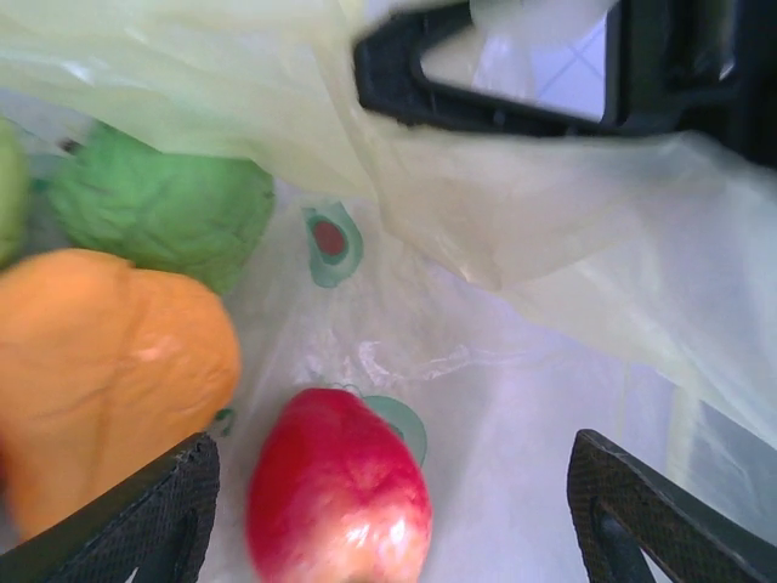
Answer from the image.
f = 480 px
- Reading the image from its top edge downward, does the red apple near (x=336, y=496) come after the orange fruit near (x=109, y=364)?
= yes
- As the camera sees it, on which side, left or right, is the orange fruit near (x=109, y=364) free to be touched without a sideways swipe also catching the red apple near (x=336, y=496)?
= left
- Drawing a vertical line through the orange fruit near (x=109, y=364), how many of the red apple near (x=336, y=496) and the orange fruit near (x=109, y=364) lie strictly to its right in the picture: one or none?
= one
- If fog creeps into the image from the bottom edge, which of the orange fruit near (x=109, y=364) or the red apple near (x=336, y=496) is swallowed first?
= the red apple
